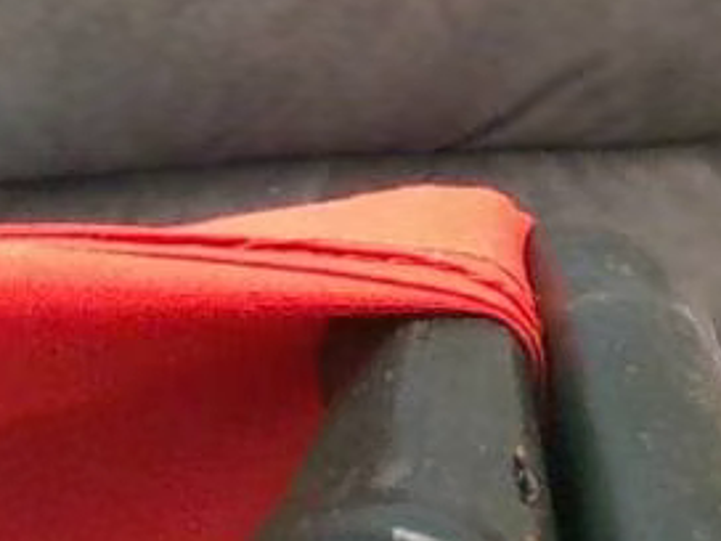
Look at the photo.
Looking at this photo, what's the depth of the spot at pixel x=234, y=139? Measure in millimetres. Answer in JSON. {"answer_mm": 485}
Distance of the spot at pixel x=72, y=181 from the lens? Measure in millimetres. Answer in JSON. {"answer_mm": 532}
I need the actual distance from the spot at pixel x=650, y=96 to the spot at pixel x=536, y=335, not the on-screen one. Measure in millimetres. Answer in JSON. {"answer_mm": 384}
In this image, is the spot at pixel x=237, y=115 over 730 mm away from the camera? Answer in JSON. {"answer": false}
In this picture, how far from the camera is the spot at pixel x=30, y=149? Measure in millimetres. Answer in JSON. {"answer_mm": 517}
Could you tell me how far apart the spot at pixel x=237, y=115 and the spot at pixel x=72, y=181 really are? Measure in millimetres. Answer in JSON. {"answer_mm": 109}
